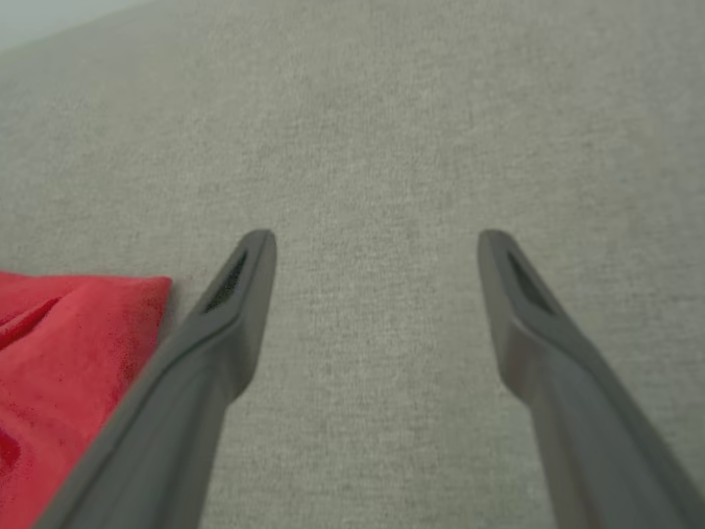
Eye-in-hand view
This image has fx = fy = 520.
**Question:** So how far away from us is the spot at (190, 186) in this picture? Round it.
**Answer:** 0.26 m.

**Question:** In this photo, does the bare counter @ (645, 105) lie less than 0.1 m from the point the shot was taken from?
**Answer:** No.

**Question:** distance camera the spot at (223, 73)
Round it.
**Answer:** 0.31 m.

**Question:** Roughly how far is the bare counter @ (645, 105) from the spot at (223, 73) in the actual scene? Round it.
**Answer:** 0.24 m.

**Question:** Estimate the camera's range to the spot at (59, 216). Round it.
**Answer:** 0.29 m.

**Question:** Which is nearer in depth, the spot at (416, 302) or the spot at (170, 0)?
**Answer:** The spot at (416, 302).

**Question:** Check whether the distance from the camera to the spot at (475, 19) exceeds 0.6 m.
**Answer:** No.

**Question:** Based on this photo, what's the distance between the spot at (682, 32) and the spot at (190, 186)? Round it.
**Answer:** 0.25 m.

